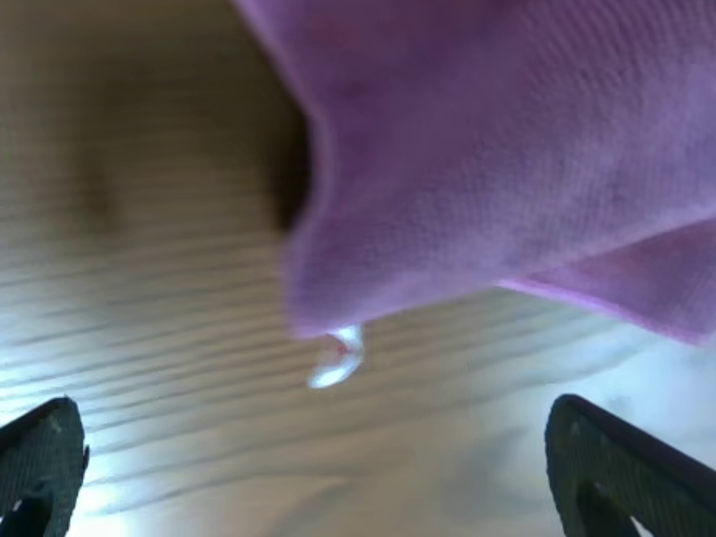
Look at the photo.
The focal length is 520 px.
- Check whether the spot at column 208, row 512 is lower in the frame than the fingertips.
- yes
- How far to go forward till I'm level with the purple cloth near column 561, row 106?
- 0.030 m
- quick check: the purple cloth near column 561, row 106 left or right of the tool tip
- right
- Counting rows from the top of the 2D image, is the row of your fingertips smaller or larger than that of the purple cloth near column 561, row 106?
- larger
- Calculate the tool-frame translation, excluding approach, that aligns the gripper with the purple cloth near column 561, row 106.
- right: 0.049 m, up: 0.055 m
